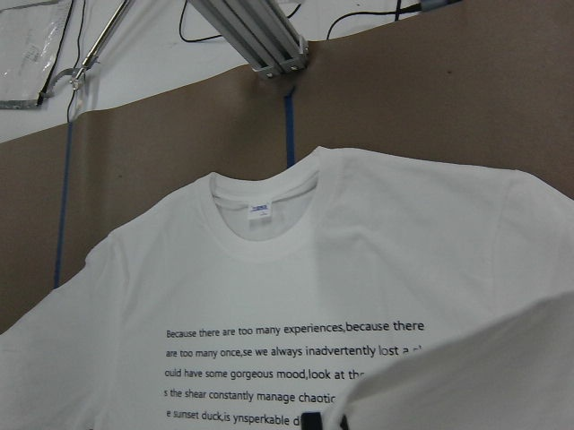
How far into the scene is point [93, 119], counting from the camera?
That's 26.2 inches.
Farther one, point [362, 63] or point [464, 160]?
It would be point [362, 63].
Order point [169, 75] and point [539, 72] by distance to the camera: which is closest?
Point [539, 72] is nearer.
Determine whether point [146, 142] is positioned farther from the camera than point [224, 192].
Yes
